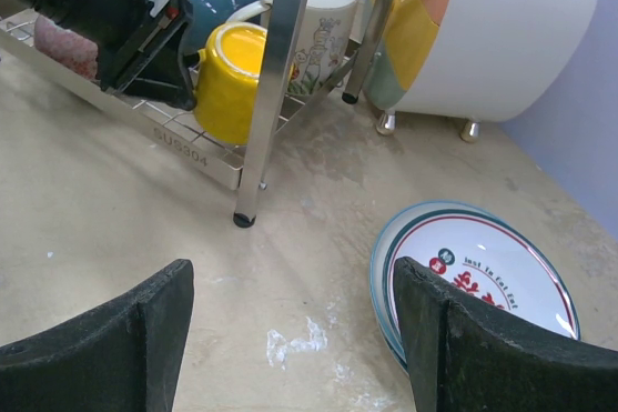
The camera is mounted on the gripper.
Question: what's the forward distance to the yellow cup from the fingertips along the gripper's axis
Answer: 283 millimetres

Question: Is the yellow cup on the left or right of the gripper as seen in the photo?
Answer: Left

